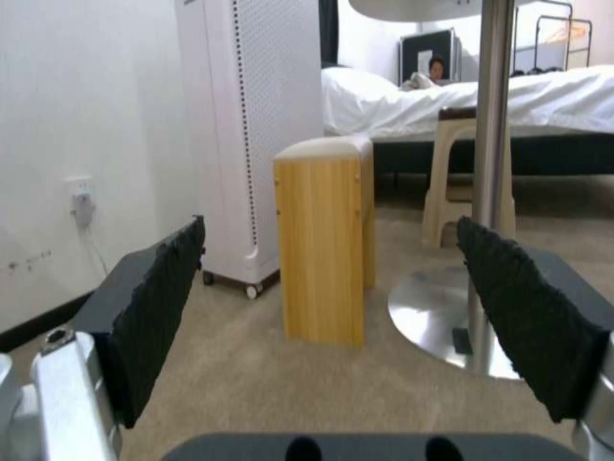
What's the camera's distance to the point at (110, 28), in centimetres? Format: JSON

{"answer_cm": 122.5}

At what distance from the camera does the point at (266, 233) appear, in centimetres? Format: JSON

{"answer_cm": 115.2}

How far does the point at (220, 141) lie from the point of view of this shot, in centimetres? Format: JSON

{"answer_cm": 107.3}

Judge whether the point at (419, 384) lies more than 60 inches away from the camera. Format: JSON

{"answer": false}

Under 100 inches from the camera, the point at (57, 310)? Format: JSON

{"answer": true}

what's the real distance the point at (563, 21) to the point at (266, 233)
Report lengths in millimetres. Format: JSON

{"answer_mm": 4448}

